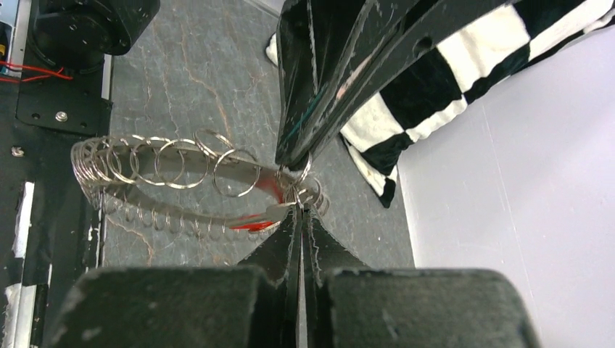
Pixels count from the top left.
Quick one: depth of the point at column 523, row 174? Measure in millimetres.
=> 691 mm
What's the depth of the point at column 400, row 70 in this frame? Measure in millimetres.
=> 140 mm
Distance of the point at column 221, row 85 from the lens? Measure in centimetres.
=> 50.4 cm
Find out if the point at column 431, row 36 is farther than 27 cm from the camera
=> No
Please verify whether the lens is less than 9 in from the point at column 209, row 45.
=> No
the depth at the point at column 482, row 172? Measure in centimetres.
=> 74.8 cm
